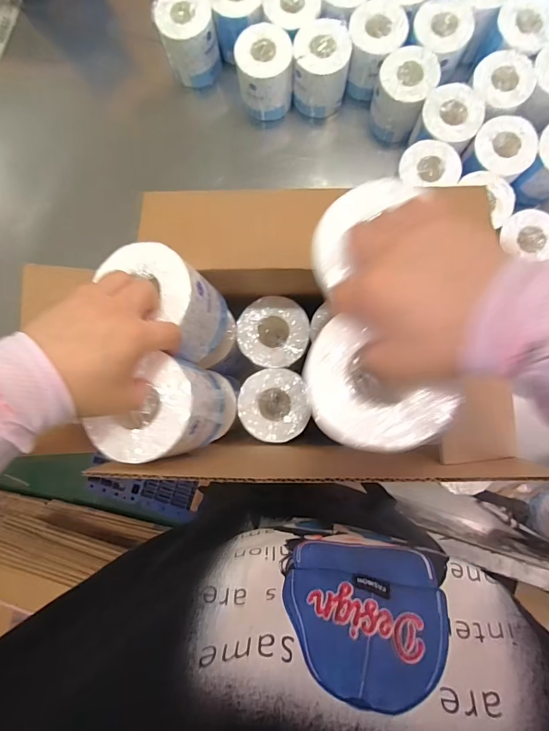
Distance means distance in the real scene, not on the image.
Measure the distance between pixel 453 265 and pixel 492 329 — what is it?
40 mm

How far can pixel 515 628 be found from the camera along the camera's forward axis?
0.202 m

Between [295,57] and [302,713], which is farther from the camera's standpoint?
[295,57]

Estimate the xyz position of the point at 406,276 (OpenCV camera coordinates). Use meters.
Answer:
(0.074, -0.050, 0.216)

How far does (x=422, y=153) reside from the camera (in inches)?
24.80

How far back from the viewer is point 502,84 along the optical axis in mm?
630

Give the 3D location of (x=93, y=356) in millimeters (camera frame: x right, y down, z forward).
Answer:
(-125, -6, 267)

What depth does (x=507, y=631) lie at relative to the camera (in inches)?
7.97

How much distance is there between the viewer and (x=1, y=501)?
1.261 m

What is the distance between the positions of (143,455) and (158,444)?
0.016 meters

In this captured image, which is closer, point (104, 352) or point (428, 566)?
point (428, 566)

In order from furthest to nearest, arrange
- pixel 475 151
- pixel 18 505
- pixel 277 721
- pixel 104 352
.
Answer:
pixel 18 505 → pixel 475 151 → pixel 104 352 → pixel 277 721

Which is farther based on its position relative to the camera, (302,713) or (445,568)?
(445,568)

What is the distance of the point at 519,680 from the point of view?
0.183 meters

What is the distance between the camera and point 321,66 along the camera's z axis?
0.646 m

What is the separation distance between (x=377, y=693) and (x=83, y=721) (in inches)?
6.93

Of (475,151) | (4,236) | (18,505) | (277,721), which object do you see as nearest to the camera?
(277,721)

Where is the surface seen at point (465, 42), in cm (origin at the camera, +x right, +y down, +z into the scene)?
(31.9, -54.1, 64.4)

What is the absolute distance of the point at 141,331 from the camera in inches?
11.49

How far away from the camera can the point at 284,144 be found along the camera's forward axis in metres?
0.879

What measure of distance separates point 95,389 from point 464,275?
0.243 m

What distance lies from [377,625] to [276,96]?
800mm

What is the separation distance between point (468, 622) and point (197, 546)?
198 mm
